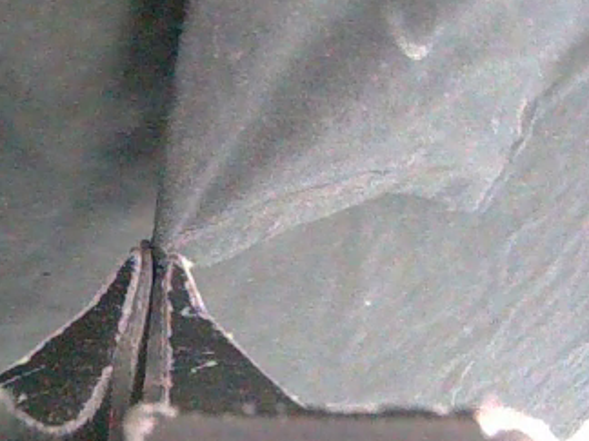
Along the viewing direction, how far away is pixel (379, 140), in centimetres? 22.7 cm
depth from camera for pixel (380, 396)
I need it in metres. 0.358 m
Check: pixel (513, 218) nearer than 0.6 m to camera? yes
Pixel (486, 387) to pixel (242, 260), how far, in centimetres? 25.7 cm
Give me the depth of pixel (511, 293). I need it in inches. 14.9 in
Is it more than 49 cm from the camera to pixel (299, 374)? no
